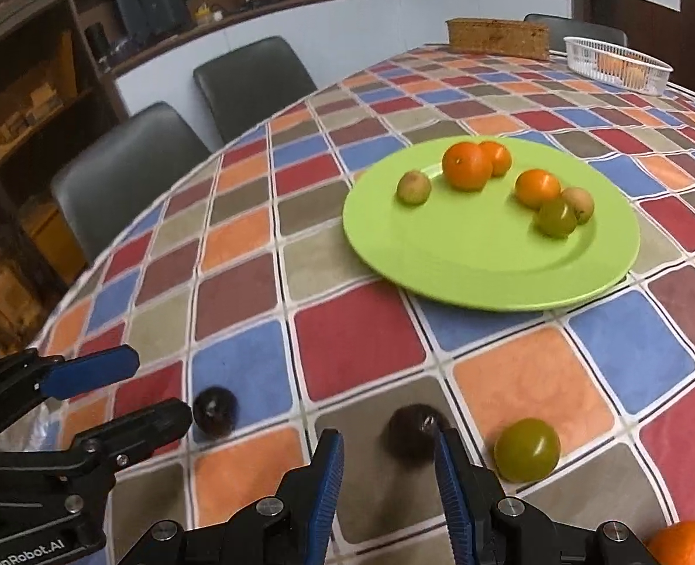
Measured from the camera, the green plate near (492, 283) is 19.4 centimetres away.
In camera coordinates, the point at (238, 216) has a depth of 35.0 centimetres.
In camera coordinates, the point at (639, 460) has a depth of 11.4 centimetres.
The point at (540, 469) has a depth from the camera of 11.5 centimetres.
From where the picture was taken, the point at (398, 367) is about 18.6 centimetres away.
The camera is separated from the point at (367, 462) by 15.4 centimetres.
Comparing the point at (196, 555) with the point at (236, 219), the object at greater depth is the point at (236, 219).
